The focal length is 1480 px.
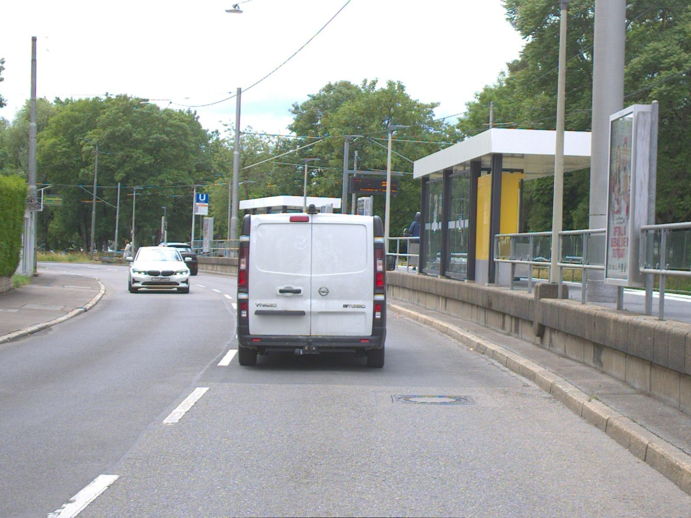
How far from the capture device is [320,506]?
8.74 meters

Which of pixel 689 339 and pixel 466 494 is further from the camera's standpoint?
pixel 689 339

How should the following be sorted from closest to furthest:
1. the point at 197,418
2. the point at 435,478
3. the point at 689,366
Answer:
1. the point at 435,478
2. the point at 689,366
3. the point at 197,418

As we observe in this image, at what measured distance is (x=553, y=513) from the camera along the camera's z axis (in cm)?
868

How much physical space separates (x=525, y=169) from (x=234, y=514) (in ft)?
68.2

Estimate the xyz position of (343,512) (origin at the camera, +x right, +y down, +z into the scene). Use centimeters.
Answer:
(-1, 145, 852)

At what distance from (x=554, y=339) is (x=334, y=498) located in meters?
11.8

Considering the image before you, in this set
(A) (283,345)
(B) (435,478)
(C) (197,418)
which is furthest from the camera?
(A) (283,345)

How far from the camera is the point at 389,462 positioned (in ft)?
34.6

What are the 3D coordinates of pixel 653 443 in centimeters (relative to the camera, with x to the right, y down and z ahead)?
(224, 133, 1077)

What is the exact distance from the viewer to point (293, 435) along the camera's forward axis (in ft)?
38.8

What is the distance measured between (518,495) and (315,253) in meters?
8.59

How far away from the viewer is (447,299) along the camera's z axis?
3264 centimetres

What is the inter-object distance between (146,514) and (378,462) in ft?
8.70

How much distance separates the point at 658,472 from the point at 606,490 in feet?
2.80

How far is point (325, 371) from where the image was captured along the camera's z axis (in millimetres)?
18265

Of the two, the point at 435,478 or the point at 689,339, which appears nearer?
the point at 435,478

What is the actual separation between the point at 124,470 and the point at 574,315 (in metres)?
9.28

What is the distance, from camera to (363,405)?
14.3m

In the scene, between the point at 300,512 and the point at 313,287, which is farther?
the point at 313,287

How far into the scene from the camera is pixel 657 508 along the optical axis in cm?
887

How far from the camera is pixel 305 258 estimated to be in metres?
17.5

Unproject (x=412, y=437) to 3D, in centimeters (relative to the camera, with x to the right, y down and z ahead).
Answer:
(54, 142, 1189)
